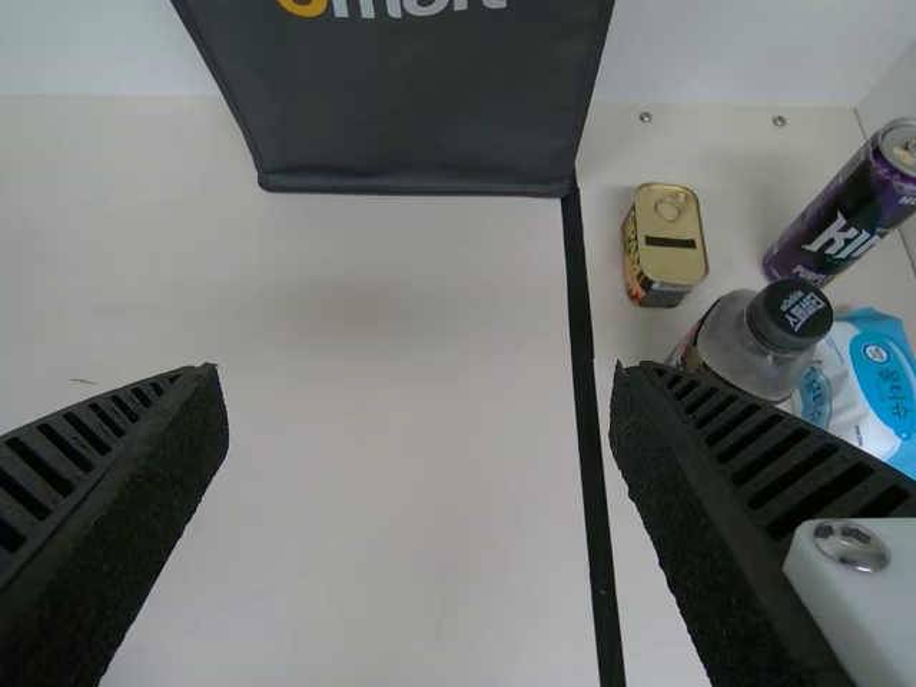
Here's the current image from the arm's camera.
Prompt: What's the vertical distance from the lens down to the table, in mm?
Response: 436 mm

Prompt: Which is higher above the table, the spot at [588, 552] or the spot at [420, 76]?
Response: the spot at [420, 76]

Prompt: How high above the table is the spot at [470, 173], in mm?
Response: 24 mm

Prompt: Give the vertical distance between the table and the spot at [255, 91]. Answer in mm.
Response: 112 mm

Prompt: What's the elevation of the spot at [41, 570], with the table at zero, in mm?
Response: 368 mm

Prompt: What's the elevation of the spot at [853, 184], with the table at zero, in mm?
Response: 122 mm

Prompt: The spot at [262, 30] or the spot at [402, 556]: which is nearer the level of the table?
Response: the spot at [402, 556]

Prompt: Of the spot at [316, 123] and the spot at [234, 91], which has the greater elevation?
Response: the spot at [234, 91]

